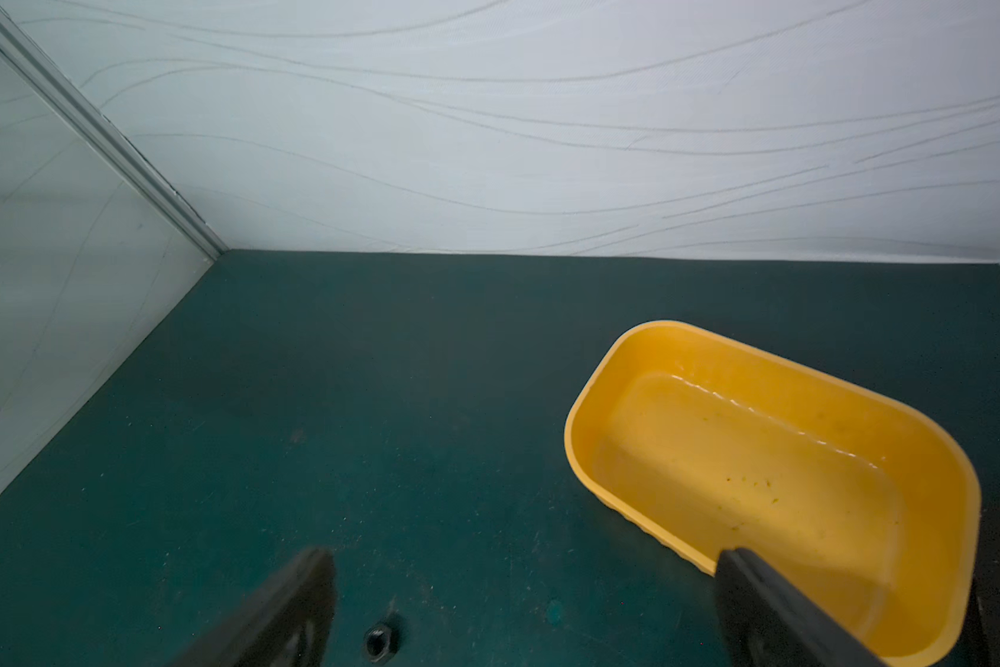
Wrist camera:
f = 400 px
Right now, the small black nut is 30.8 cm from the gripper tips.
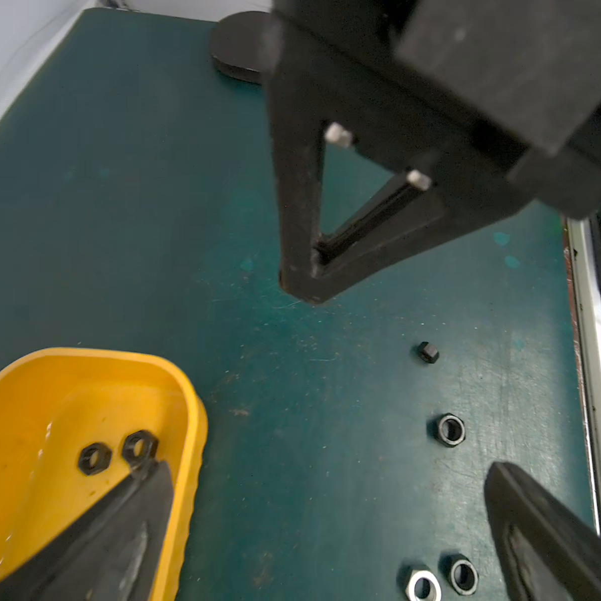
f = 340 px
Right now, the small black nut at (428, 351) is 23.1 cm from the gripper tips.
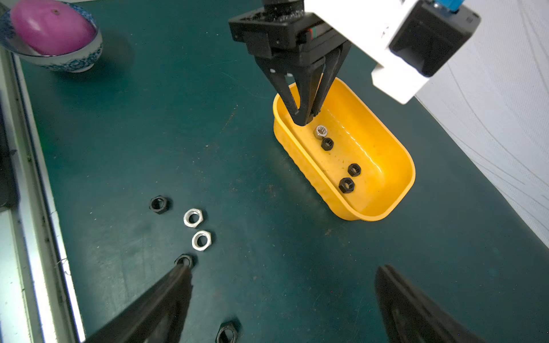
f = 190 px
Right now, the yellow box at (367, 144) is 36.3 cm from the gripper tips.
